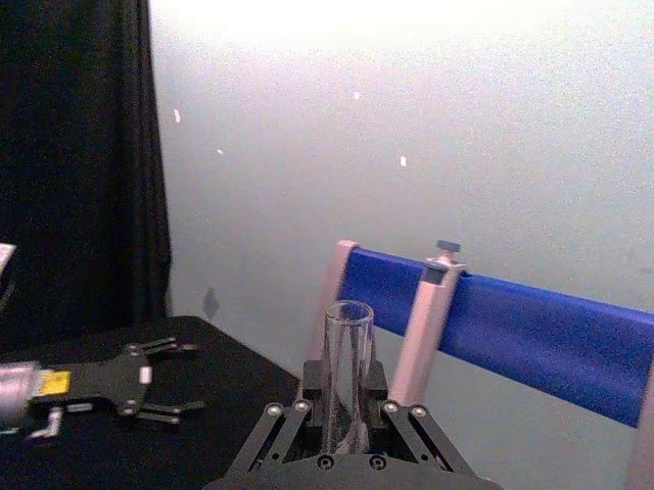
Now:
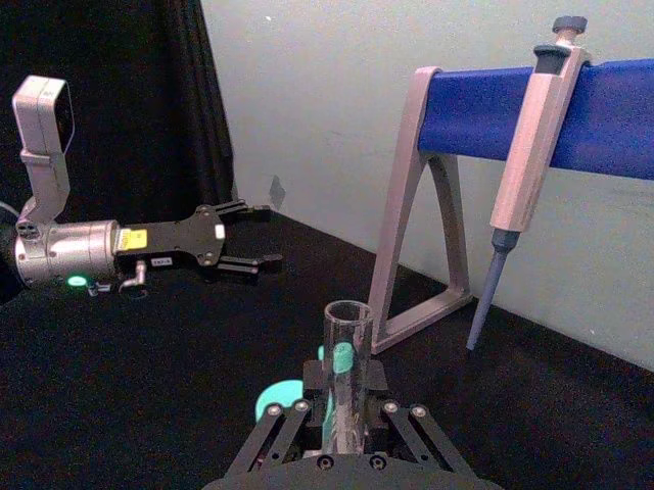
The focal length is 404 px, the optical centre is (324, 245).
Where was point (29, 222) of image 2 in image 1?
out of view
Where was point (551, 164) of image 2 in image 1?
[439, 348]
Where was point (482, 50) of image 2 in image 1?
[396, 221]
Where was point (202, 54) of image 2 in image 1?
[153, 167]
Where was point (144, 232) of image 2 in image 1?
[66, 374]
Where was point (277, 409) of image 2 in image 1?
on the gripper
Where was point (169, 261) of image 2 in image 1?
[88, 407]
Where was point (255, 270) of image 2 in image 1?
[177, 419]
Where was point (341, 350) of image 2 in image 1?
moved
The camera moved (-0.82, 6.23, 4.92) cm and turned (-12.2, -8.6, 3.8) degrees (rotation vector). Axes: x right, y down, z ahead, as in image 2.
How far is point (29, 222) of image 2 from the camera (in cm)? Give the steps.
Match in image 1: out of view, so can't triangulate
Depth by eye ≈ 32.1 cm
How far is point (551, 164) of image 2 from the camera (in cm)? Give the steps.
Match in image 1: (439, 348)
Lens distortion: small
With the camera's turn undone = (439, 348) rotated by (12.2, 8.6, -3.8) degrees = (508, 253)
Disparity in y = 253 - 164 = 89 px
Pixels from centre = 253 - 245 = 8 px
Depth = (focal length × move down - pixels from centre × move ahead) / disparity = (404 × 6.23 - 8 × 4.92) / 89 = (2516.92 - 39.36) / 89 = 2477.56 / 89 = 27.8 cm
